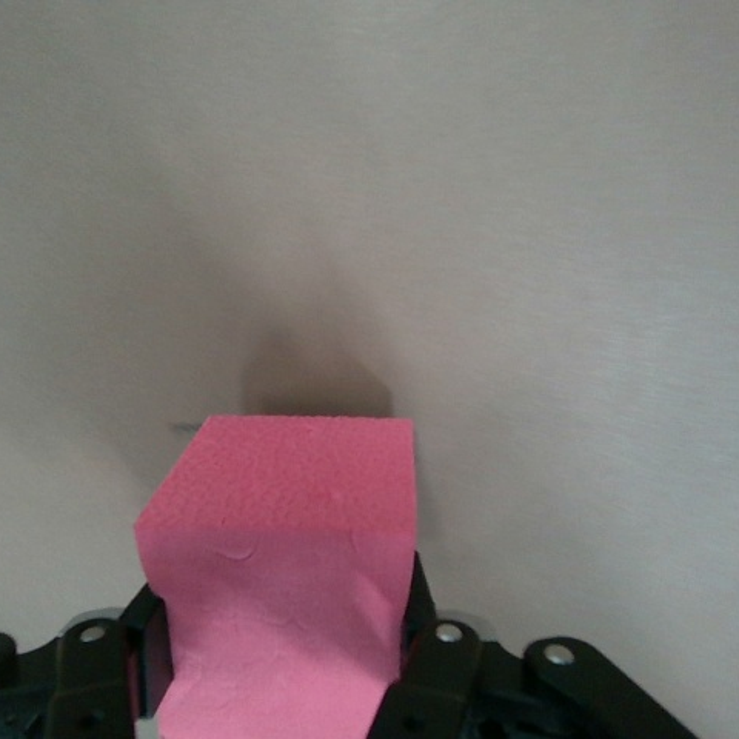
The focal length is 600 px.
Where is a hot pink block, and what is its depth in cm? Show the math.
Pixel: (279, 530)
Edge pixels: (147, 577), (410, 577)
Apparent size = 410 - 147 = 263 px
True size ≈ 5.6 cm
Distance from the camera = focal length × true size / apparent size = 600 × 5.6 / 263 = 12.8 cm
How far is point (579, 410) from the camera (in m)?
0.175
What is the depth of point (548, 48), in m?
0.148
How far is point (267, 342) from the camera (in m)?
0.179
